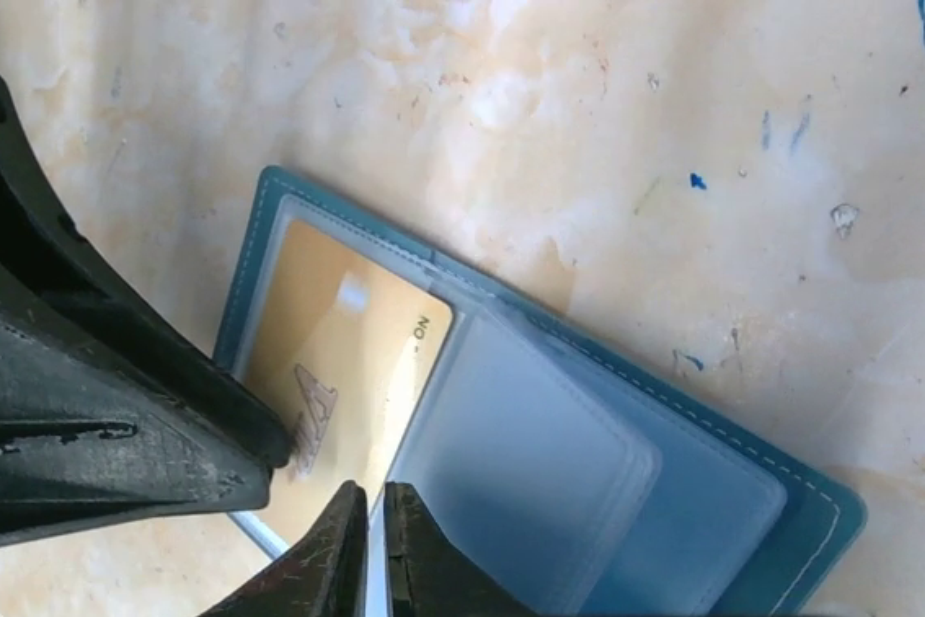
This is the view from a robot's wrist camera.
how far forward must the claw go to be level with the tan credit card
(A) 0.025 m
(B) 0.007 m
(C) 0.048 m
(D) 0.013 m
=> (C)
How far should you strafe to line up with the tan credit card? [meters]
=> 0.007 m left
